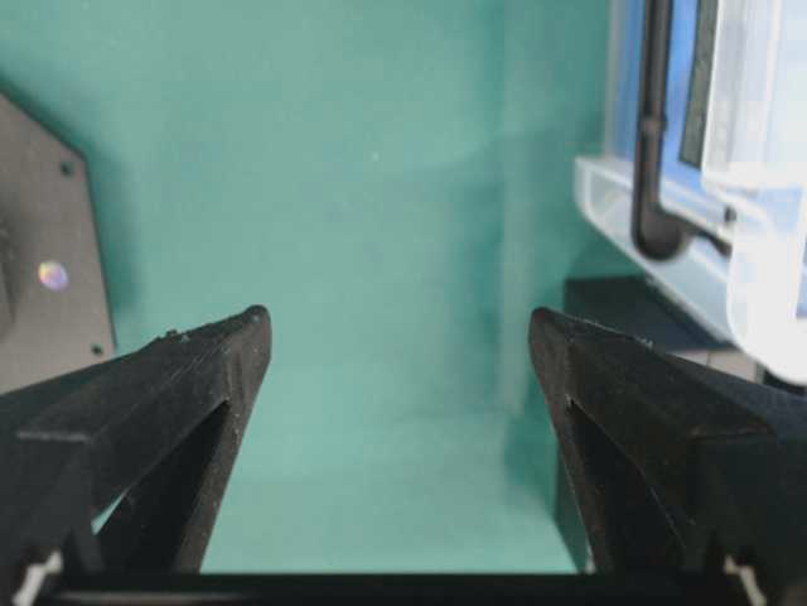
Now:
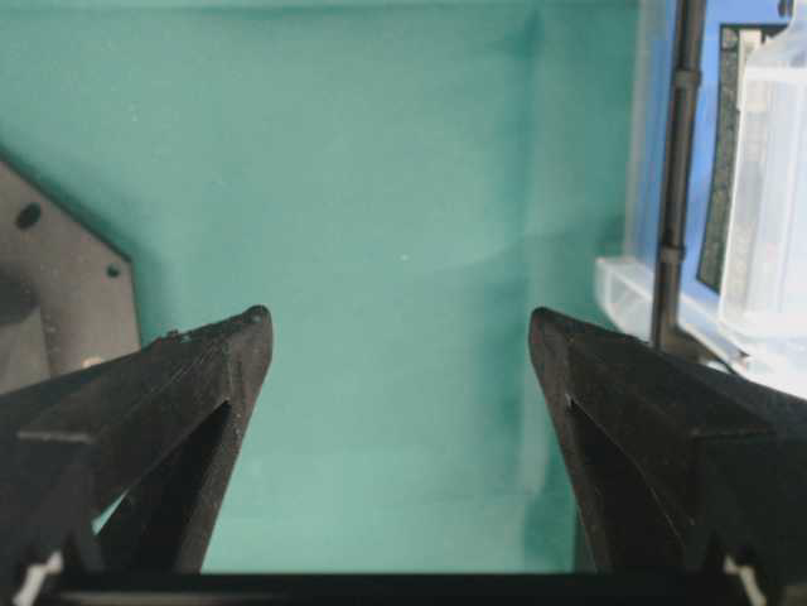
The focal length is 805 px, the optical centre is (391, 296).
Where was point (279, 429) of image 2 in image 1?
hidden
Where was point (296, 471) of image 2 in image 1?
[267, 388]
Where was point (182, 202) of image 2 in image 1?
[138, 98]
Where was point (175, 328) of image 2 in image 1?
[135, 235]
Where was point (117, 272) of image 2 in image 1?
[71, 170]
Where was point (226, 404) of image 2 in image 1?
on the gripper
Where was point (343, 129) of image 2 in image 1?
[308, 18]
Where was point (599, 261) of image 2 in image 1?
[578, 160]
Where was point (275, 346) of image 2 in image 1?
[241, 254]
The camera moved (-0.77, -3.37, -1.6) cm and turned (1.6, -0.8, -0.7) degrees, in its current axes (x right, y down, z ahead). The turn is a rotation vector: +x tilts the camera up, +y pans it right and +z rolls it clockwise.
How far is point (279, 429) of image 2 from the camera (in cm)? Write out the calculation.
Match in image 1: hidden, so can't triangulate
Depth by eye: about 40.0 cm
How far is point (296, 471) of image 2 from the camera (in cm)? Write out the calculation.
Match in image 1: (267, 388)
Lens distortion: small
Corrected for the turn = (267, 388) rotated by (-1.6, 0.8, 0.7) degrees = (277, 409)
Parallax in y = 409 - 471 = -62 px
Pixels from centre = 409 - 296 = 113 px
Depth = (focal length * move down - pixels from centre * move ahead) / parallax = (805 * (-3.37) - 113 * (-1.6)) / (-62) = (-2712.85 - (-180.8)) / (-62) = -2532.05 / (-62) = 40.8 cm
